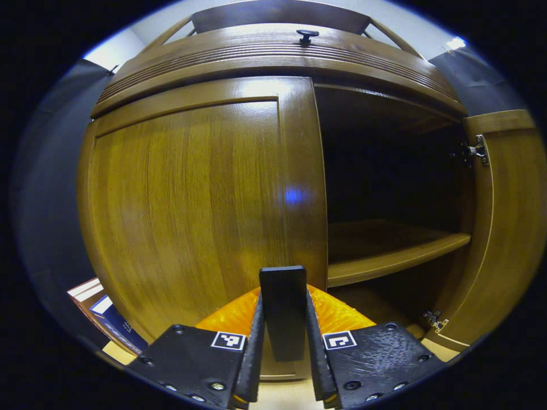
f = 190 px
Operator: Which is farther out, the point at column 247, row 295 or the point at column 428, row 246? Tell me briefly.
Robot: It would be the point at column 428, row 246.
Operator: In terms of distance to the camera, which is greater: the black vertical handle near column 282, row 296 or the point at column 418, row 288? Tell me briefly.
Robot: The point at column 418, row 288 lies farther out.
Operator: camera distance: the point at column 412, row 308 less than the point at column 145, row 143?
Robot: no
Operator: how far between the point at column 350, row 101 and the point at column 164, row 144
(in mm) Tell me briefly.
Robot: Around 202 mm.
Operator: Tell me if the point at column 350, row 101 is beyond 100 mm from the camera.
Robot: yes
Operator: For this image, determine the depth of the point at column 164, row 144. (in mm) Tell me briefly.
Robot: The point at column 164, row 144 sits about 128 mm away.
